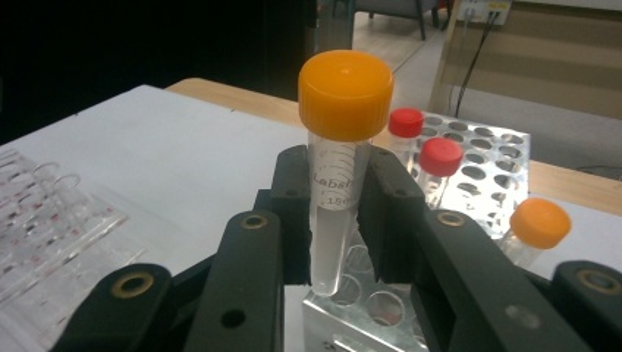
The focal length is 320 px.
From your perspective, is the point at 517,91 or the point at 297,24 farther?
the point at 297,24

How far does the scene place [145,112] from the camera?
1.568 ft

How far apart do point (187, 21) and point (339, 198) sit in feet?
4.266

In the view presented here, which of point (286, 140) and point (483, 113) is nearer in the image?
point (286, 140)

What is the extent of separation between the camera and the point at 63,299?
22.2 centimetres

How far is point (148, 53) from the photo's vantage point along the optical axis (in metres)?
1.075

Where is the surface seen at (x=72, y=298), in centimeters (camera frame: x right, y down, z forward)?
(-16.6, 8.5, 22.1)

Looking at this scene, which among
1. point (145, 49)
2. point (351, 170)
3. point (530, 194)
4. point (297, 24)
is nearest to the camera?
point (351, 170)

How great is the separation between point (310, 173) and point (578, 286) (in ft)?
0.199

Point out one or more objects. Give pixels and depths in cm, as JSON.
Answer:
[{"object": "metal rack", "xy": [476, 147], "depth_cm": 27.6}, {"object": "orange-capped tube", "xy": [345, 88], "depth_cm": 6.2}]

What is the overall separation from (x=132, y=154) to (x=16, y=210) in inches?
6.91

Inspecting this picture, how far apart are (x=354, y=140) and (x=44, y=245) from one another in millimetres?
225

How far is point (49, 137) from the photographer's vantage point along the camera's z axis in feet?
1.385

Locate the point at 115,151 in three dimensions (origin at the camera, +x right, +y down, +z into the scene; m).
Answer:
(-0.244, -0.032, 0.397)

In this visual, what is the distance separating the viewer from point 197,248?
283 millimetres

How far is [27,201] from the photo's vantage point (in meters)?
0.231

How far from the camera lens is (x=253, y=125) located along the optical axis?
1.474 feet

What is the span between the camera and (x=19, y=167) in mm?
261
